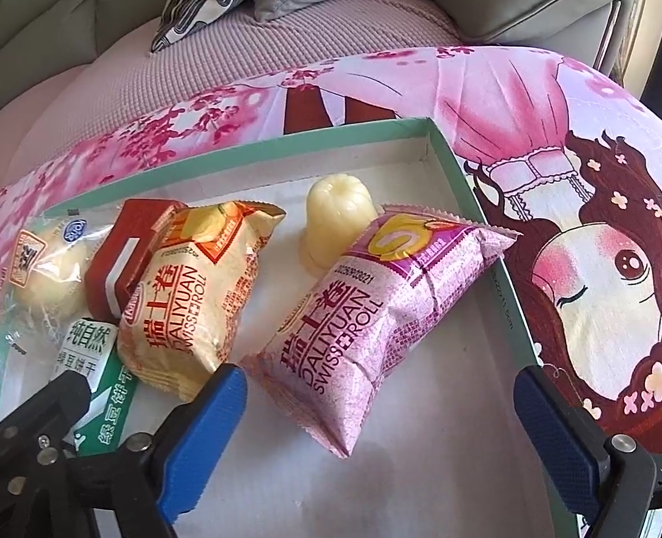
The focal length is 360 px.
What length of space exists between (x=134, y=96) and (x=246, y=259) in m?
0.348

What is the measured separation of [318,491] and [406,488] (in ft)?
0.108

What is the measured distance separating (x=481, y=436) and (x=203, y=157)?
0.205 m

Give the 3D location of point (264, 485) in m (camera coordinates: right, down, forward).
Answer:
(-0.028, 0.085, 0.123)

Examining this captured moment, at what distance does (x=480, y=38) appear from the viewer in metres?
0.311

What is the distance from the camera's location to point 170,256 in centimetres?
13.8

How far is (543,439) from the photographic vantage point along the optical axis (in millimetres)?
78

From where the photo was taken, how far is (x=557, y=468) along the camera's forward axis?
6.8 cm

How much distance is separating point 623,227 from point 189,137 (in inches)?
12.20

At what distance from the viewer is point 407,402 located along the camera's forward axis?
0.435 ft

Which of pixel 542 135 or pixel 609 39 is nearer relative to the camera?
pixel 542 135

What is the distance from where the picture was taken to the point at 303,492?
12.0cm

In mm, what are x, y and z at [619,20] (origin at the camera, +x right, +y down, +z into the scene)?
(364, -332, 274)

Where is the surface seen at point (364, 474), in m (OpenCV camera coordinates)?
(0.011, 0.077, 0.120)

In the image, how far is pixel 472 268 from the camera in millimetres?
121

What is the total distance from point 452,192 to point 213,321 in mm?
127

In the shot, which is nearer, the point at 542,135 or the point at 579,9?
the point at 542,135

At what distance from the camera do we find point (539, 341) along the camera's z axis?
134mm

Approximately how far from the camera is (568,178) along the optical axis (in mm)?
179

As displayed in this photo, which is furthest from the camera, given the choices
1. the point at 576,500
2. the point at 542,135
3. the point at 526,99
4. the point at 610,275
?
the point at 526,99

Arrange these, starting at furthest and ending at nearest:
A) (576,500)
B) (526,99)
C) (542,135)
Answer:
(526,99) > (542,135) > (576,500)

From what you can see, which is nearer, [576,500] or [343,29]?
[576,500]
